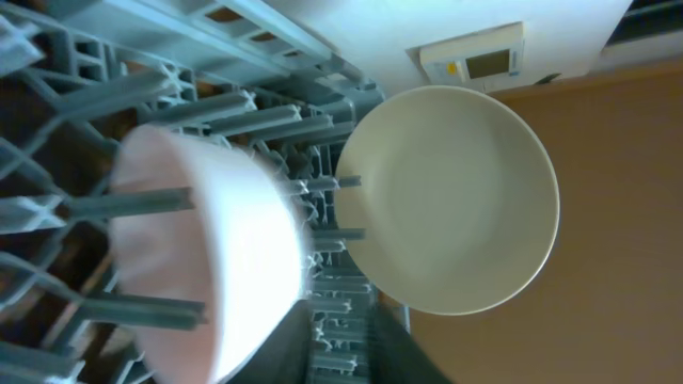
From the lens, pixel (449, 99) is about 29.0cm away.
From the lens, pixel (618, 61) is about 55.9cm away.
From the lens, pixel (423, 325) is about 65.5cm away.
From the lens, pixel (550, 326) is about 57.4cm away.
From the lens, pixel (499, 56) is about 44.2cm away.
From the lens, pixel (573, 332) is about 56.0cm away.
